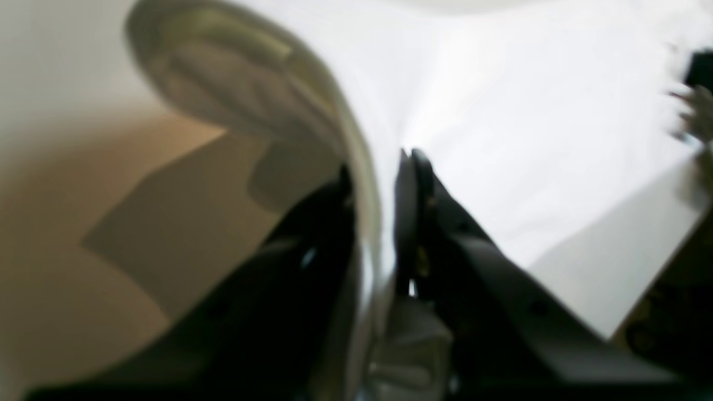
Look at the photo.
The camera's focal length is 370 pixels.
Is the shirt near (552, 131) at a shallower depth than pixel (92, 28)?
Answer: nope
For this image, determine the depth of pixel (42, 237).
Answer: The depth is 15.7 cm.
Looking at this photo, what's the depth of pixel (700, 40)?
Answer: I'd say 41.5 cm.
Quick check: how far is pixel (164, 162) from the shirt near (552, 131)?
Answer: I get 26.1 cm.
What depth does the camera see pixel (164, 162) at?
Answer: Around 17.7 cm.
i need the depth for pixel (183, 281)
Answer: Somewhere near 17.2 cm.
